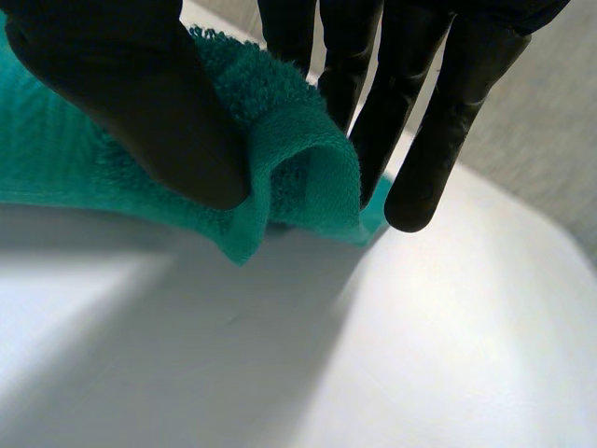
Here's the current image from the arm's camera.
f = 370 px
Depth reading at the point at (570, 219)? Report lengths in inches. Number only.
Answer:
23.5
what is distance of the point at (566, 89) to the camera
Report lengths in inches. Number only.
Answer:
20.9
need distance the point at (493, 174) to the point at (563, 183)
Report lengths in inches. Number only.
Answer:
4.0
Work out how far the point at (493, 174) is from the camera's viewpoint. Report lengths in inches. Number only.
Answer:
24.2
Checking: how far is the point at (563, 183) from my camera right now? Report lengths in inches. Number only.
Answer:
22.9
